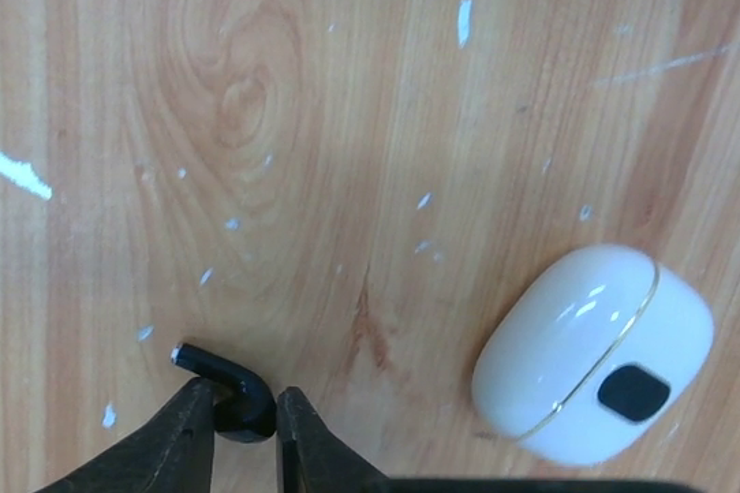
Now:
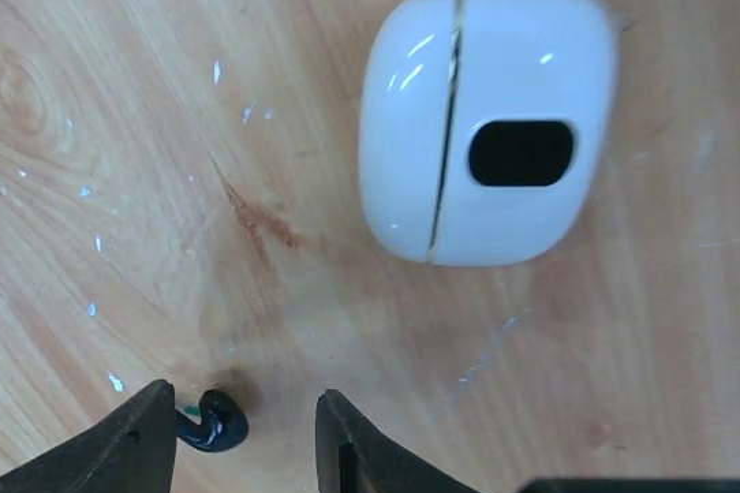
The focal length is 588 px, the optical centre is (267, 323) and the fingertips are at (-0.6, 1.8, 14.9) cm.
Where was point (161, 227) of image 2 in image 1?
[280, 295]
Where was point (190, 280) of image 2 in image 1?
[269, 354]
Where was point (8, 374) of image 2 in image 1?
out of view
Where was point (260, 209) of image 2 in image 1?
[375, 325]
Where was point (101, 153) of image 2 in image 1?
[277, 202]
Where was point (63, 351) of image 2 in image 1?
[74, 359]
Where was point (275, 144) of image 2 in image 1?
[426, 281]
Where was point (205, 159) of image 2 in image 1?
[363, 261]
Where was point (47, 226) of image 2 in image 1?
[165, 232]
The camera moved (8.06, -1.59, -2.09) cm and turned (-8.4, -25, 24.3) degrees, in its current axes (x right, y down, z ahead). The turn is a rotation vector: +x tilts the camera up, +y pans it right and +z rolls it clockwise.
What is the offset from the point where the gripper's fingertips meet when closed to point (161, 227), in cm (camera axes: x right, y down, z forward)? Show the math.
In image 1: (280, 295)
Lens distortion: small
With the camera's turn undone = (280, 295) rotated by (8.4, 25, -24.3) degrees = (517, 139)
Shift in x = 517 − 161 = 356 px
Pixels from centre = 517 − 267 = 250 px
Depth = (focal length × move right − pixels from centre × move ahead) / shift = (588 × 8.06 − 250 × (-2.09)) / 356 = (4739.28 − (-522.5)) / 356 = 5261.78 / 356 = 14.8 cm
Right of the camera = (x − centre x) × depth / focal length = (161 − 267) × 14.8 / 588 = -2.7 cm
Down from the camera = (y − centre y) × depth / focal length = (227 − 323) × 14.8 / 588 = -2.4 cm
Offset = (right, down, depth) − fingertips = (-2.7, -2.4, 14.8) − (-0.6, 1.8, 14.9) = (-2.1, -4.2, -0.1) cm
Between the fingers? no
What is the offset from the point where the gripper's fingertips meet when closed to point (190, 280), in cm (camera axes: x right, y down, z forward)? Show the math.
In image 1: (269, 354)
Lens distortion: small
With the camera's turn undone = (269, 354) rotated by (8.4, 25, -24.3) degrees = (531, 205)
Shift in x = 531 − 190 = 341 px
Pixels from centre = 531 − 267 = 264 px
Depth = (focal length × move right − pixels from centre × move ahead) / shift = (588 × 8.06 − 264 × (-2.09)) / 341 = (4739.28 − (-551.76)) / 341 = 5291.04 / 341 = 15.5 cm
Right of the camera = (x − centre x) × depth / focal length = (190 − 267) × 15.5 / 588 = -2.0 cm
Down from the camera = (y − centre y) × depth / focal length = (280 − 323) × 15.5 / 588 = -1.1 cm
Offset = (right, down, depth) − fingertips = (-2.0, -1.1, 15.5) − (-0.6, 1.8, 14.9) = (-1.4, -2.9, 0.6) cm
Between the fingers? no
